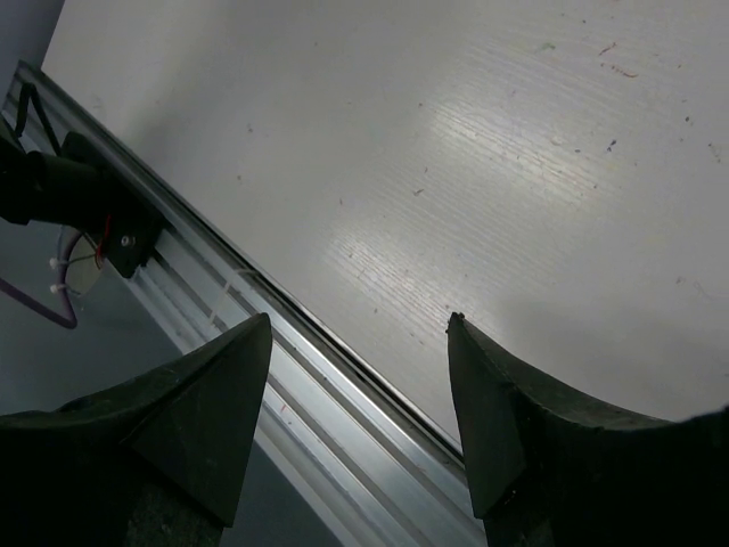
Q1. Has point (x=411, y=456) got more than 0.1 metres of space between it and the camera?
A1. Yep

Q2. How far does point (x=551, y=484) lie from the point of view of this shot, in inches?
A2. I'd estimate 2.4 inches.

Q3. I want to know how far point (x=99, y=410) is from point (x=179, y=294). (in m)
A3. It comes to 0.338 metres.

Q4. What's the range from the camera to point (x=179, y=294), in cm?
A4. Estimated at 38.4 centimetres.

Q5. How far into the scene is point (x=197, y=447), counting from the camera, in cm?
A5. Looks like 8.9 centimetres.

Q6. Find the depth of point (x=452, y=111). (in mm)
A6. 273 millimetres, roughly.

